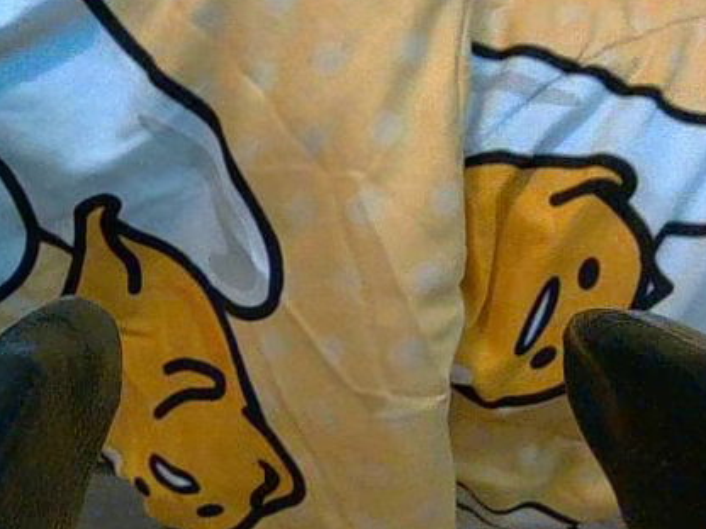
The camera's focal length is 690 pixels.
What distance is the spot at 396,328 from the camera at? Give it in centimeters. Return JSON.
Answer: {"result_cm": 22.9}
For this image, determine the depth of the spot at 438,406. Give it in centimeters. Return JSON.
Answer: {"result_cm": 23.9}
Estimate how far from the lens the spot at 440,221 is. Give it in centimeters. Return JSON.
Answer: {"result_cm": 22.4}
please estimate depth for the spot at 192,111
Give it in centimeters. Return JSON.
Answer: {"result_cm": 25.0}
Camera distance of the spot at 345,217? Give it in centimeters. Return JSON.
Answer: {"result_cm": 22.7}
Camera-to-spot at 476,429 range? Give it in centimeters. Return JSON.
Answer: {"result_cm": 33.7}
